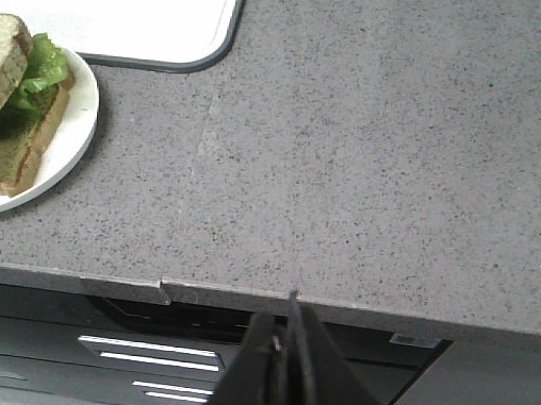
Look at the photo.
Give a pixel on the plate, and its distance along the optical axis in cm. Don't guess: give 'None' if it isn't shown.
(x=71, y=124), 43.3 centimeters
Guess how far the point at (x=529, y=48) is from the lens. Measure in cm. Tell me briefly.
Estimated at 47.4 centimeters.
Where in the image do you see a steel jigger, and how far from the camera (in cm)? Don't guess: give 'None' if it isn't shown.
None
